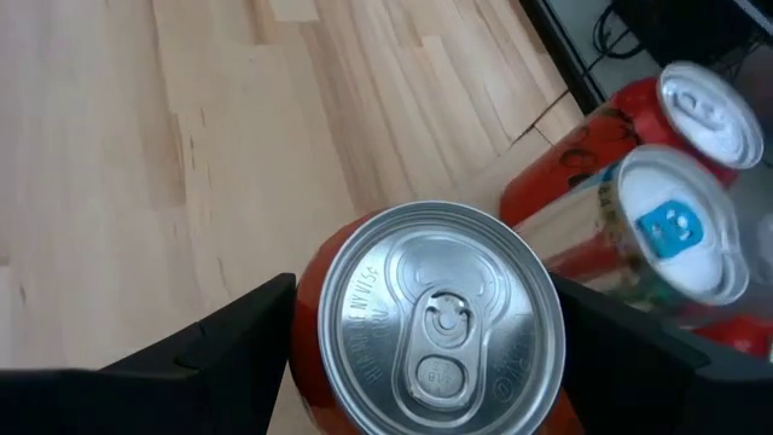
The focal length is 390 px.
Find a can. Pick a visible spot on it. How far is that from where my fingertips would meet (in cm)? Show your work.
Where the fingertips would meet: at (421, 287), depth ≈ 10.9 cm
Can: at (430, 340), depth ≈ 7.9 cm
Ahead = object depth - fingertip depth = 7.9 - 10.9 = -3.0 cm
Right of the fingertips ≈ -0.1 cm
Down from the fingertips ≈ 0.6 cm
Distance = sqrt(ahead^2 + right^2 + down^2) = sqrt((-3.0)^2 + (-0.1)^2 + 0.6^2) = 3.1 cm
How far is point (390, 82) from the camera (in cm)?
35.1
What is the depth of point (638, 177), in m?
0.122
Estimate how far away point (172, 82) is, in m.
0.289
